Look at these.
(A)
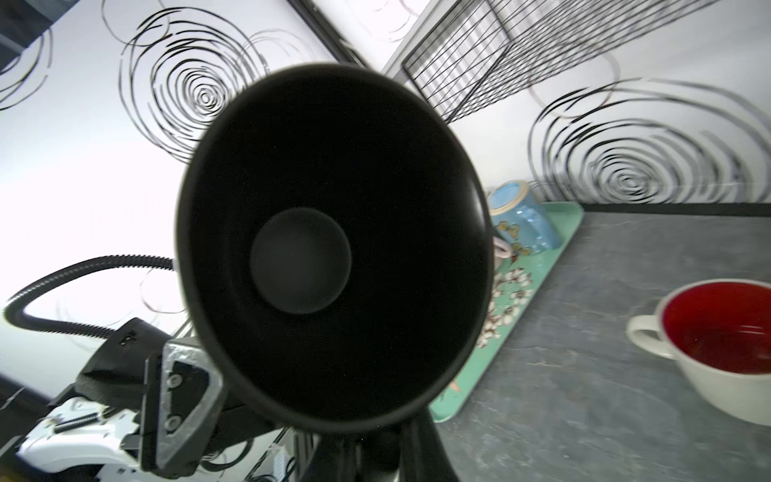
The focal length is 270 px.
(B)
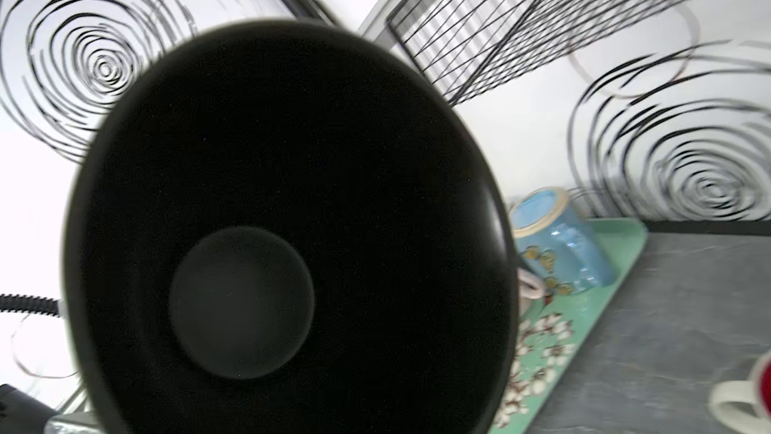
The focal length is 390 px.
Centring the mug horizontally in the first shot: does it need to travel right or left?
left
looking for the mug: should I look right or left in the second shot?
right
